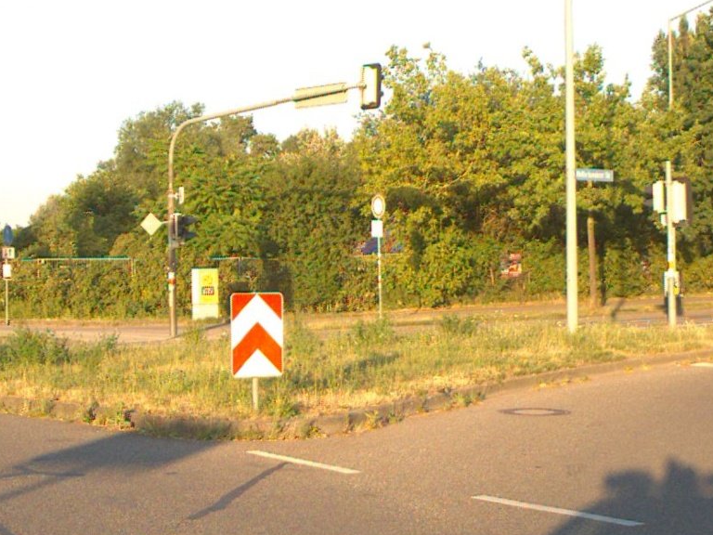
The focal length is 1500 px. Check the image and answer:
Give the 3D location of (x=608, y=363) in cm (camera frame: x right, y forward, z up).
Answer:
(357, 2145, -130)

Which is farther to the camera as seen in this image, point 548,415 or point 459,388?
point 459,388

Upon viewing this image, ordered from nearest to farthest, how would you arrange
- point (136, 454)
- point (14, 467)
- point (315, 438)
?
point (14, 467) < point (136, 454) < point (315, 438)

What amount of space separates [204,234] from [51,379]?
102 ft

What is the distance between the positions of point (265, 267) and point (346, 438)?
116ft

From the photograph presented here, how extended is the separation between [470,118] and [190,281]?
10245mm

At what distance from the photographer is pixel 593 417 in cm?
1519

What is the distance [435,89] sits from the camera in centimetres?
4873

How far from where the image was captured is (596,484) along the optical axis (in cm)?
1067

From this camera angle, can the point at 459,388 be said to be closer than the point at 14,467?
No

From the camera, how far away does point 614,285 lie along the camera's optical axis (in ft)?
191

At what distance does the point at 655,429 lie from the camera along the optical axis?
14177mm

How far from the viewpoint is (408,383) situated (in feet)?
55.1

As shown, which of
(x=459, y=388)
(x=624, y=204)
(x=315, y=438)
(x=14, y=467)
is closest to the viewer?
(x=14, y=467)

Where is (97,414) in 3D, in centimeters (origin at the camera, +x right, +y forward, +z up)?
(-267, 1529, -144)

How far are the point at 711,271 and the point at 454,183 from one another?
1806 centimetres

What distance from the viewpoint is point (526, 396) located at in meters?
17.7

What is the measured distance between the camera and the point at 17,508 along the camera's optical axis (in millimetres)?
9537

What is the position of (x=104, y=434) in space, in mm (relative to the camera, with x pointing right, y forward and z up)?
(-2344, 13834, -1479)

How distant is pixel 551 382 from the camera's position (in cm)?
1932

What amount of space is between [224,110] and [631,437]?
83.0 ft

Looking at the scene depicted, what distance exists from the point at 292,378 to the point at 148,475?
18.9 feet

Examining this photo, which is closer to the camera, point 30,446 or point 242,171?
point 30,446
